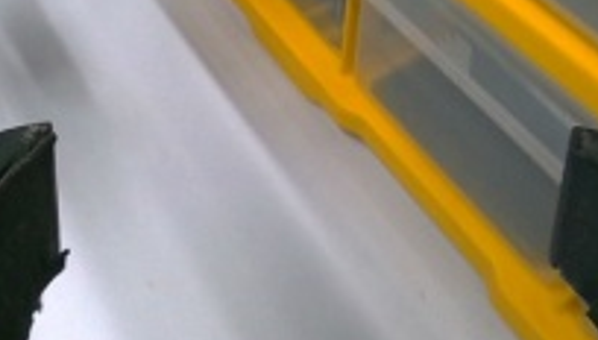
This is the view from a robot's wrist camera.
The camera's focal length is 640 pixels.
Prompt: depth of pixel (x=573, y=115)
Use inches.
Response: 6.6 in

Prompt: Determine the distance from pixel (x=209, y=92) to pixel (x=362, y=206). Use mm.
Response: 92 mm

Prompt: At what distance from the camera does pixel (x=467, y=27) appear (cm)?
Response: 18.2 cm

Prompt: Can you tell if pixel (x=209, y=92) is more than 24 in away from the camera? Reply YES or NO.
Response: NO

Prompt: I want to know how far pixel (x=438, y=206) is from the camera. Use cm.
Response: 25.1 cm

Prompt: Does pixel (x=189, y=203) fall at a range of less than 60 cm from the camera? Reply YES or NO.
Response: YES

